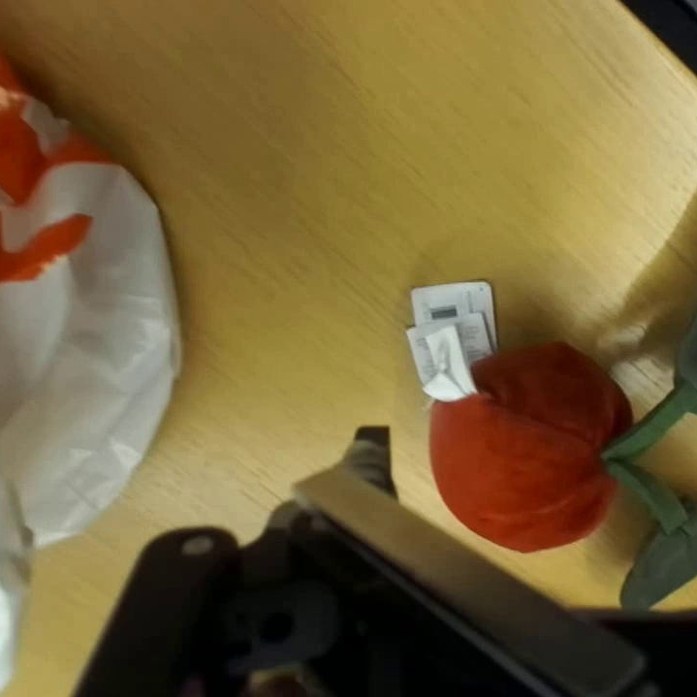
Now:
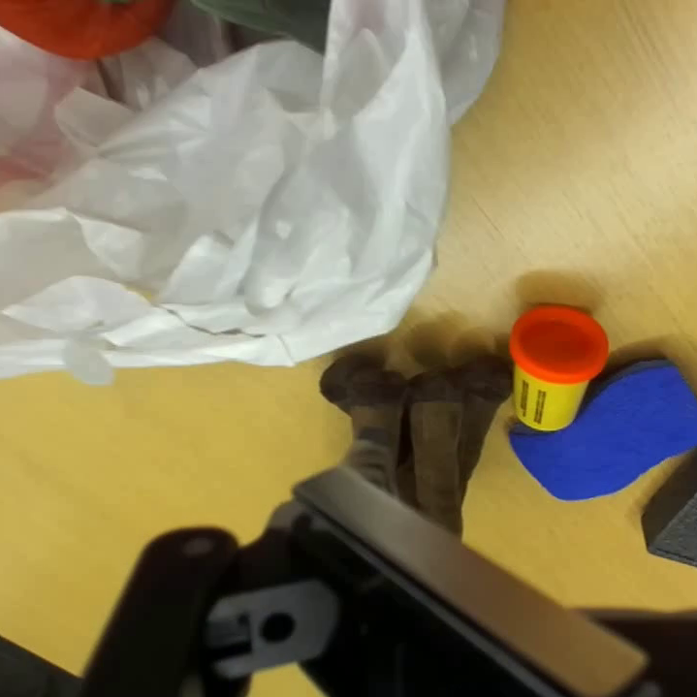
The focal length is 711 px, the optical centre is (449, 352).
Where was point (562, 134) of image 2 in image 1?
[338, 409]
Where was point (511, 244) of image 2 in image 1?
hidden
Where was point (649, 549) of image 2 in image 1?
out of view
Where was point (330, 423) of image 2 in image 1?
out of view
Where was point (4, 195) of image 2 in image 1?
out of view
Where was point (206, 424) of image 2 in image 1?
out of view
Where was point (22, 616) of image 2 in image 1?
out of view
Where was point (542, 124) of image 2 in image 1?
[314, 404]
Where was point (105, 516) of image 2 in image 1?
out of view
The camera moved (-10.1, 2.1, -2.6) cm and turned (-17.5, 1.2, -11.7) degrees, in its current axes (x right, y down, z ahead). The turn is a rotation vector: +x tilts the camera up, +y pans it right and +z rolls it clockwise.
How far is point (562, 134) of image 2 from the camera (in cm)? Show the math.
Match in image 1: (338, 409)
Lens distortion: small
With the camera's turn undone = (338, 409) rotated by (17.5, -1.2, 11.7) degrees = (333, 164)
Shift in x = 333 - 562 = -229 px
Pixels from centre = 333 - 449 = -116 px
Depth = (focal length * move right - pixels from centre * move ahead) / shift = (711 * (-10.1) - (-116) * (-2.6)) / (-229) = (-7181.1 - 301.6) / (-229) = -7482.7 / (-229) = 32.7 cm
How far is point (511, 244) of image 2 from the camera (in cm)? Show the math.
Match in image 1: hidden, so can't triangulate
Estimated depth: about 36.3 cm
